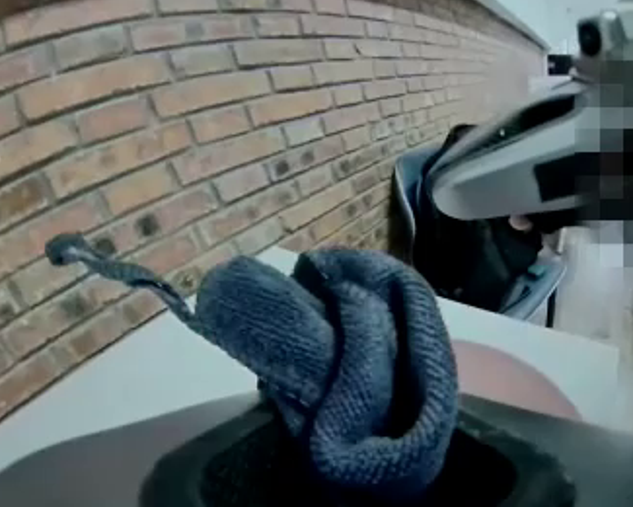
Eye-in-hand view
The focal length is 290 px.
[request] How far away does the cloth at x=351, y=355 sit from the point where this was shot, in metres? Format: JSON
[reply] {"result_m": 0.071}
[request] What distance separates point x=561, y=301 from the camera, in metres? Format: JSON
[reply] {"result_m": 1.171}
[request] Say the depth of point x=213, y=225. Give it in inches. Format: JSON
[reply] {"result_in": 21.2}
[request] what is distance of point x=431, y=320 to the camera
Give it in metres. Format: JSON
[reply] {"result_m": 0.074}
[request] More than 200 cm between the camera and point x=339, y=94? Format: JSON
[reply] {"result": false}
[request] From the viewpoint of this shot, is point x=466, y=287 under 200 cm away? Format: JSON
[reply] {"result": true}
